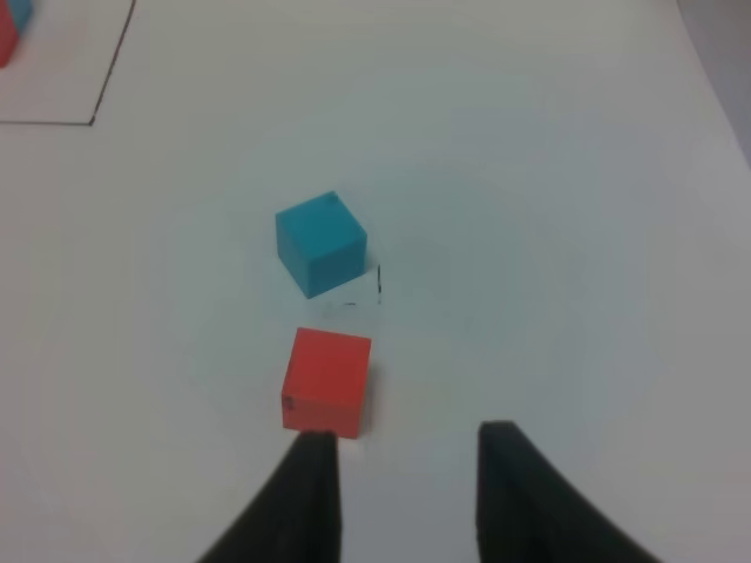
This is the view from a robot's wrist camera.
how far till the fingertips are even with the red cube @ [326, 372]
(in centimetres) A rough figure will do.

22

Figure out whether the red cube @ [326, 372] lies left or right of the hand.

left

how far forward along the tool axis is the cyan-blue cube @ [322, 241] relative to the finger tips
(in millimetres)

295

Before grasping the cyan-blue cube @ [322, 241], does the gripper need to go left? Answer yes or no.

Yes

